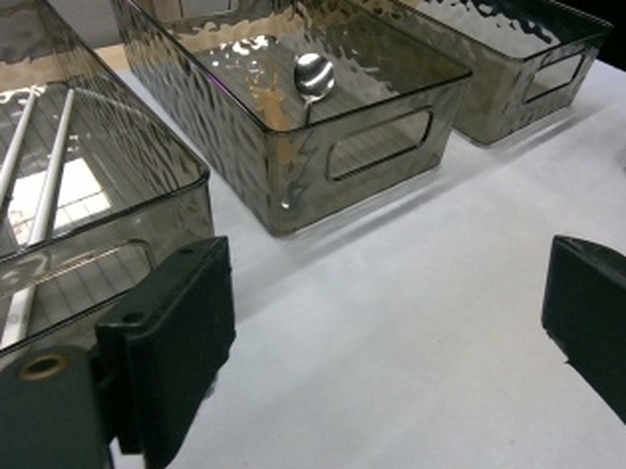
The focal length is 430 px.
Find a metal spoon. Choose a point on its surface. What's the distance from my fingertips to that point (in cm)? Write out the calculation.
Where the fingertips would meet: pixel (392, 259), depth ≈ 11.4 cm
Metal spoon: pixel (313, 66), depth ≈ 36.0 cm
Ahead = object depth - fingertip depth = 36.0 - 11.4 = 24.6 cm
Right of the fingertips ≈ -4.5 cm
Down from the fingertips ≈ -14.5 cm
Distance = √(ahead² + right² + down²) = √(24.6² + (-4.5)² + (-14.5)²) = 28.9 cm
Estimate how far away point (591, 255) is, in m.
0.084
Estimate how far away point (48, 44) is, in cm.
32.6
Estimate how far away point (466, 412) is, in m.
0.202
